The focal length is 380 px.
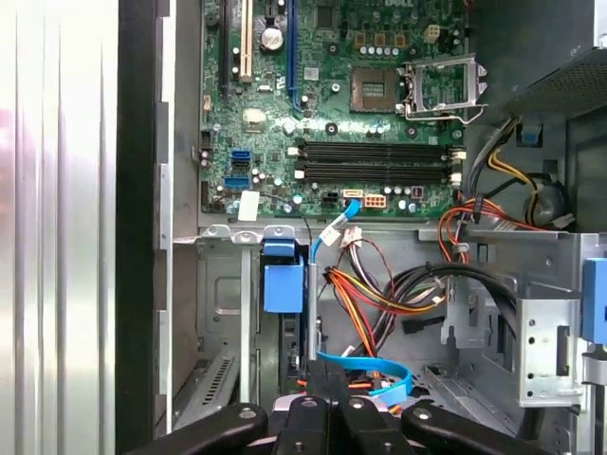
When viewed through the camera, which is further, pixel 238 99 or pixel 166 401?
pixel 238 99

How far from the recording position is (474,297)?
0.310 meters

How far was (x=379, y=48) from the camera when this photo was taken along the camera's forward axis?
33.9 centimetres

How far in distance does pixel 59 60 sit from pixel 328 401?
0.402m

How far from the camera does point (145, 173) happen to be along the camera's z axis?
0.188 metres

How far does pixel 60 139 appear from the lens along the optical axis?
0.357 meters

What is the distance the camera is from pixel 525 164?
36.4 cm

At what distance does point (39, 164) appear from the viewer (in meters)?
0.356

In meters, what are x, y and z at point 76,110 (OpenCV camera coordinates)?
(-0.218, -0.117, 0.357)

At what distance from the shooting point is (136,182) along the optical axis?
187 mm

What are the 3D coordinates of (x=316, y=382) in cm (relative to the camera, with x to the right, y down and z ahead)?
(0.5, 5.6, 13.9)

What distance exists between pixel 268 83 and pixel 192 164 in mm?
103

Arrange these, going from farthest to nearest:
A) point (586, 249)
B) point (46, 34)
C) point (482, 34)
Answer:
1. point (46, 34)
2. point (482, 34)
3. point (586, 249)

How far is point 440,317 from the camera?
1.180ft

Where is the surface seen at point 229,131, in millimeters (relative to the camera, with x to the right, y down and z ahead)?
(-67, -93, 342)

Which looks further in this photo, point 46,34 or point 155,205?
point 46,34

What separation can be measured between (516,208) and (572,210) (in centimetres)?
5.0

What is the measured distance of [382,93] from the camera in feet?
1.140

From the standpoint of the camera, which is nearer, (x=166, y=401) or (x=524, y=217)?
(x=166, y=401)

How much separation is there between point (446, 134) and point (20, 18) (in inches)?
16.42

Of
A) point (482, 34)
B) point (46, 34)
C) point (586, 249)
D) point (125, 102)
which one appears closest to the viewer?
point (125, 102)

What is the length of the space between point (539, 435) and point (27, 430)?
43.6 cm

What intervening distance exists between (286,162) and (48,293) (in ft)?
0.860
